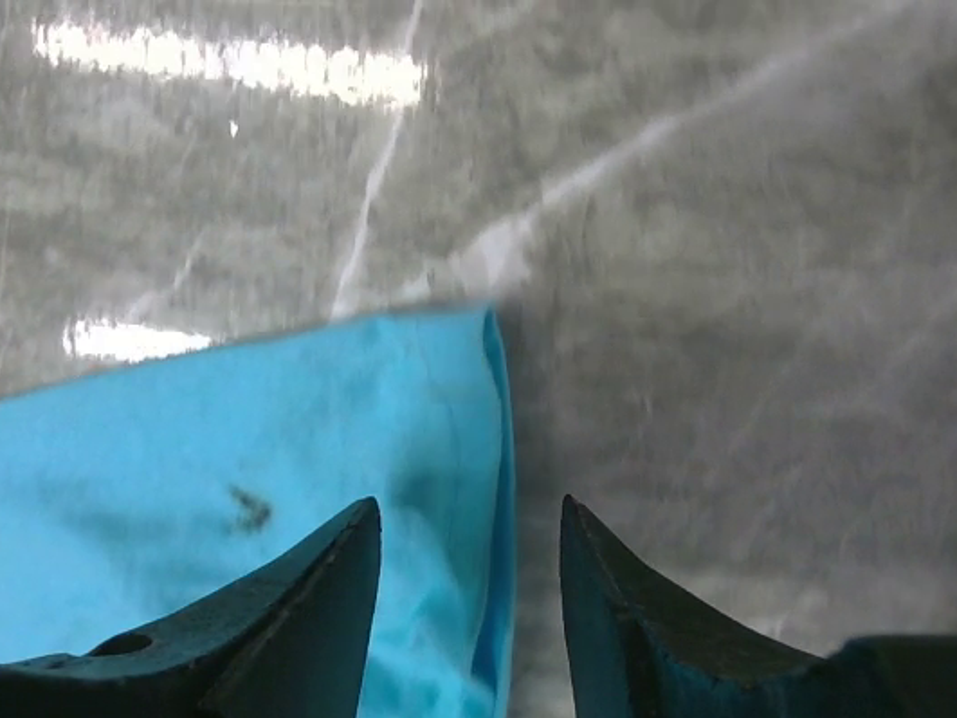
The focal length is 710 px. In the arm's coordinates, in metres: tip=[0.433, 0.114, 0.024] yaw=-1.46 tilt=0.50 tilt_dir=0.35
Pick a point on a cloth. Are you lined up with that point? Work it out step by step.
Cloth: at (71, 513)
Where the gripper would land: (470, 507)
Gap right in the image ≈ -0.099 m
Gap up in the image ≈ -0.010 m
Image right, in the arm's axes = (cos(yaw), sin(yaw)) = (cos(-1.46), sin(-1.46)) = (0.111, -0.994)
Image up, in the arm's axes = (-sin(yaw), cos(yaw)) = (0.994, 0.111)
Move = gap right × image right + gap up × image up = -0.099 × (0.111, -0.994) + (-0.010) × (0.994, 0.111) = (-0.021, 0.097) m
New position = tip + move = (0.433, 0.114) + (-0.021, 0.097) = (0.412, 0.211) m
Distance to move = √((-0.021)² + 0.097²) = 0.099 m
Lined up (within 0.02 m)? 0.099 ≥ 0.02, so no
